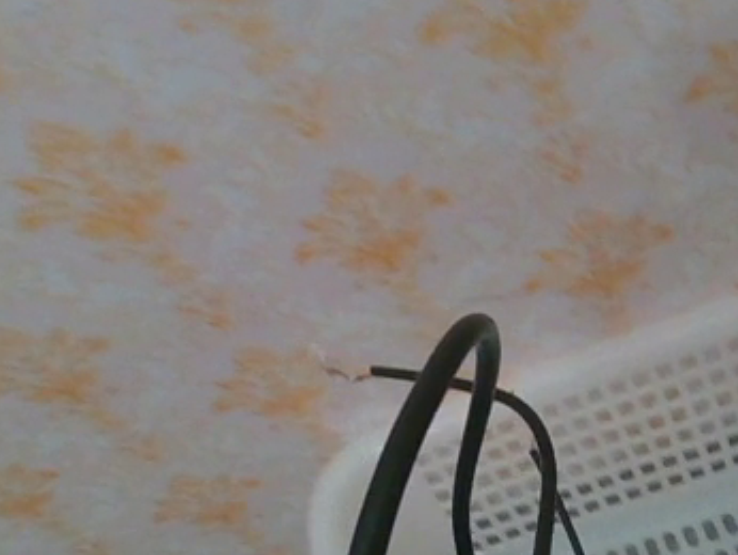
The z-distance from the camera to the spot at <329, 363> is 0.347 metres.
The z-distance from the camera to the spot at <161, 470> is 0.384 metres.
The z-distance from the camera to the spot at <103, 105> is 0.243 metres.
The z-distance from the camera to the spot at <237, 436> is 0.374 metres.
